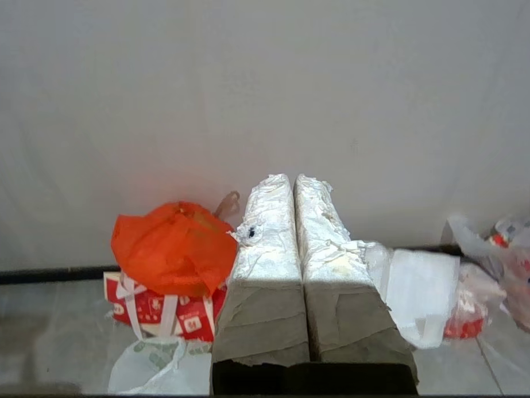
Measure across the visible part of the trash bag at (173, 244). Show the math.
Real size ~ 18.7 cm
Edge pixels: (170, 294), (176, 202)
Apparent size = sqrt((176 - 170)**2 + (294 - 202)**2) = 92 px
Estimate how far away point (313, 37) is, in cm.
58.6
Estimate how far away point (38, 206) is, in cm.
81.6
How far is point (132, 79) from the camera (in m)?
0.622
